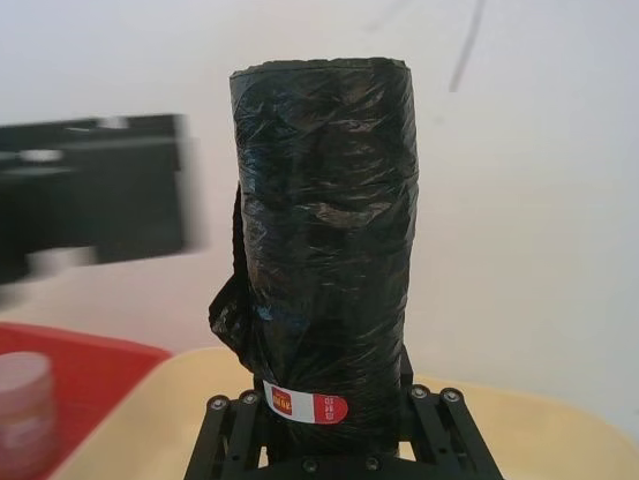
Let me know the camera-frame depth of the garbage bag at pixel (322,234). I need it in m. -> 0.107 meters.
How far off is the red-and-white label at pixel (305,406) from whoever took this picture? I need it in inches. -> 5.0 inches.
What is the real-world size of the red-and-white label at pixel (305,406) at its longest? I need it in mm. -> 24 millimeters.
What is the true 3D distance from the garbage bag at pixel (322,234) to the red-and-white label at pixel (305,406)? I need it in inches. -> 2.0 inches.
